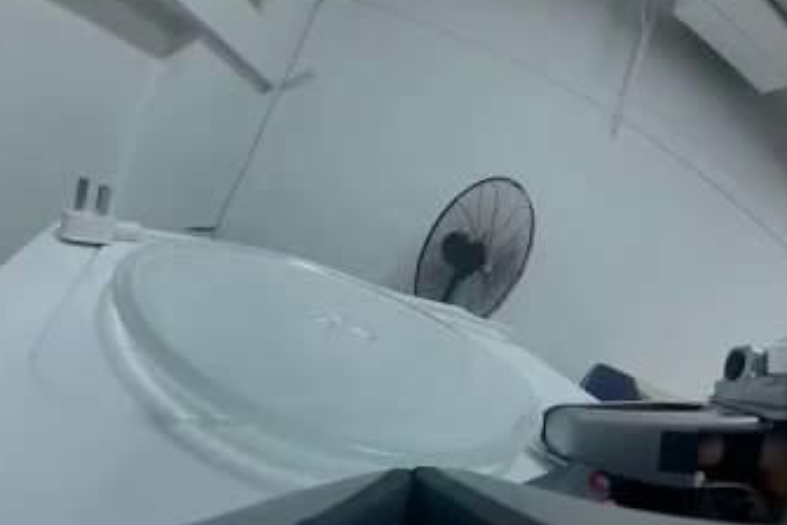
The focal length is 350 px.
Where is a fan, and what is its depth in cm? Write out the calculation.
Position in the image: (478, 247)
Opposite edges: (434, 222), (522, 266)
Apparent size = √((522 − 434)² + (266 − 222)²) = 98 px
Real size ≈ 47.3 cm
Depth = focal length × real size ÷ apparent size = 350 × 47.3 ÷ 98 = 168.9 cm
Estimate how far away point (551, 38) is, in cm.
161.3
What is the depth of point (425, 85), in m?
1.653
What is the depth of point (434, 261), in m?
1.670
